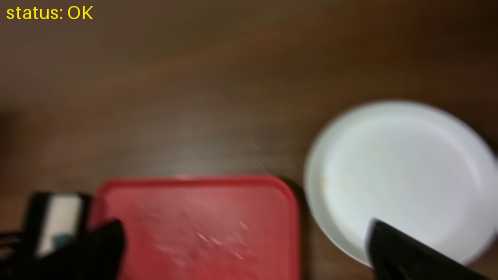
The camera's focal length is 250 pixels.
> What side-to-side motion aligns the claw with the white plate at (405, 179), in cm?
right 17.6
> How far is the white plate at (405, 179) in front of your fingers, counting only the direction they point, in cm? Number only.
16.6
